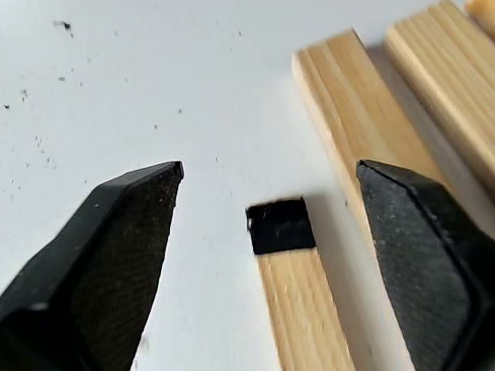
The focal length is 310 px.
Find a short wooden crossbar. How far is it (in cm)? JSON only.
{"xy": [305, 312], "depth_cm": 11.9}
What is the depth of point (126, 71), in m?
0.203
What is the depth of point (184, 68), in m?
0.198
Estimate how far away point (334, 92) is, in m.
0.159
